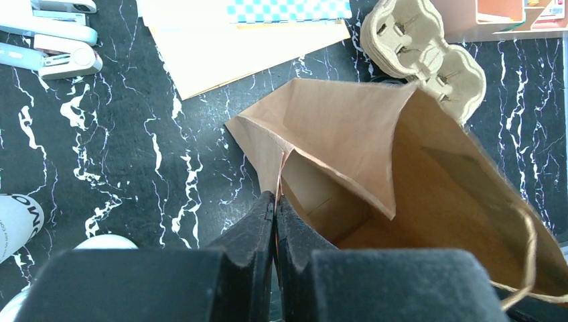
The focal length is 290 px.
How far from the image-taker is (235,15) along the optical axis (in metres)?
0.370

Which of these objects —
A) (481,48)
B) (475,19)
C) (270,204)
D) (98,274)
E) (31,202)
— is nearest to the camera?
(98,274)

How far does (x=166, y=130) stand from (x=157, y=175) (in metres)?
0.063

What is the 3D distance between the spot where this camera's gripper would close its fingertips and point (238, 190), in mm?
281

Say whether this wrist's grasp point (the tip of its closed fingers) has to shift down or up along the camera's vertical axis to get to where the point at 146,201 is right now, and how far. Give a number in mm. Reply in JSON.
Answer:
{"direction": "down", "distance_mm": 34}

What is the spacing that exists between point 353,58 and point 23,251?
52.7 cm

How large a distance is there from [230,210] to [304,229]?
0.342m

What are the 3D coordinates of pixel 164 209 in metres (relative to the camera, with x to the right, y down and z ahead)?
(-0.159, 0.064, 0.401)

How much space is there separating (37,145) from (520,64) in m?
0.786

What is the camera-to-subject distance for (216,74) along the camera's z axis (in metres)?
0.397

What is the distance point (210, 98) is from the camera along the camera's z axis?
0.403m

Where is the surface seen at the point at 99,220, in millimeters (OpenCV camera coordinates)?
(-239, 75, 382)

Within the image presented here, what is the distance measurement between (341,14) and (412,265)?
17.24 inches

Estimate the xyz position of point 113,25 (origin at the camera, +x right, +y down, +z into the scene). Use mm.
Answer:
(-212, -177, 367)

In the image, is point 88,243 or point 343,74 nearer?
point 88,243

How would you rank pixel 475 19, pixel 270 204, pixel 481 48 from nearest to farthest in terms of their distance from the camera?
pixel 270 204, pixel 475 19, pixel 481 48

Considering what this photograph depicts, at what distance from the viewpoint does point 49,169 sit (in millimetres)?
363

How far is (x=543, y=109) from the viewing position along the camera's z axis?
55.1 cm

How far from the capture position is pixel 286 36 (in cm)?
41.5

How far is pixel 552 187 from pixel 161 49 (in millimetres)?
756

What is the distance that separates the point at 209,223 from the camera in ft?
1.369

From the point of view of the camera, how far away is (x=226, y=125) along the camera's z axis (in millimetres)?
411

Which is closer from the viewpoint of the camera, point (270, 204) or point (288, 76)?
point (270, 204)

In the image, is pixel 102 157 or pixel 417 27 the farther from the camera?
pixel 417 27

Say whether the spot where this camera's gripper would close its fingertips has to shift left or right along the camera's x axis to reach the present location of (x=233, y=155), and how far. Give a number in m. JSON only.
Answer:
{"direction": "left", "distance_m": 0.063}

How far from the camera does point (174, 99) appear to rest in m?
0.392

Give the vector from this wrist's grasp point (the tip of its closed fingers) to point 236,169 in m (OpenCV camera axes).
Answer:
(-0.058, -0.010, 0.271)
